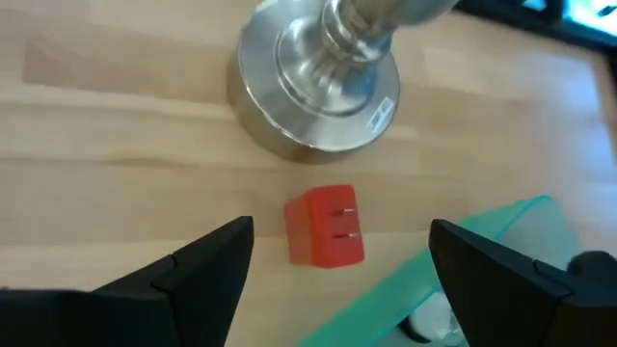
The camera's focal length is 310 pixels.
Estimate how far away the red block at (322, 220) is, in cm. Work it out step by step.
Actual span ≈ 4.4 cm
Edge pixels: (318, 187), (328, 267)
Span in the image = √((328 - 318)² + (267 - 187)²) = 81 px
Depth = focal length · actual span / span in the image = 310 · 4.4 / 81 = 16.8 cm
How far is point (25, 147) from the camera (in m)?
0.175
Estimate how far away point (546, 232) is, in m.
0.314
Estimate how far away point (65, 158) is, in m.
0.181
